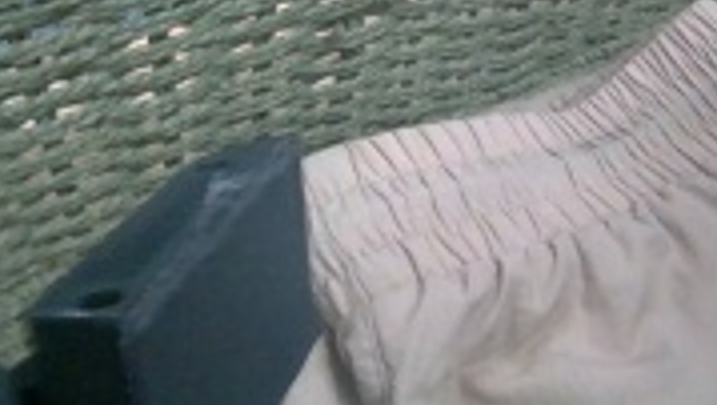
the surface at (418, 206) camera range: 22 cm
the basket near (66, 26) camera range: 21 cm
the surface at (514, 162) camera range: 25 cm
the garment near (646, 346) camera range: 22 cm
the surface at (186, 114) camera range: 25 cm
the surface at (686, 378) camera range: 21 cm
